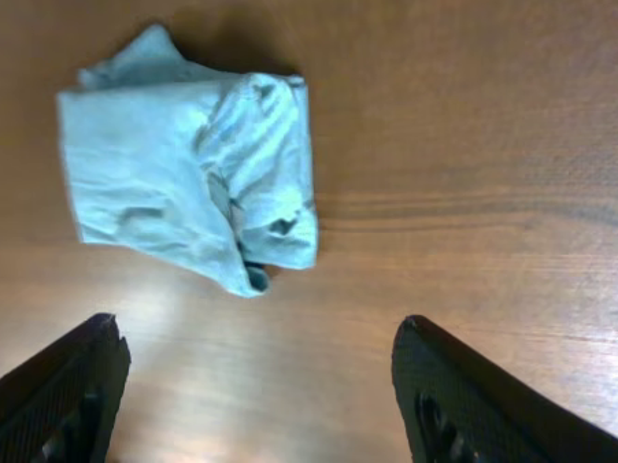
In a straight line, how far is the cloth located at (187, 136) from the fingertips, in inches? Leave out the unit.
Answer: 8.8
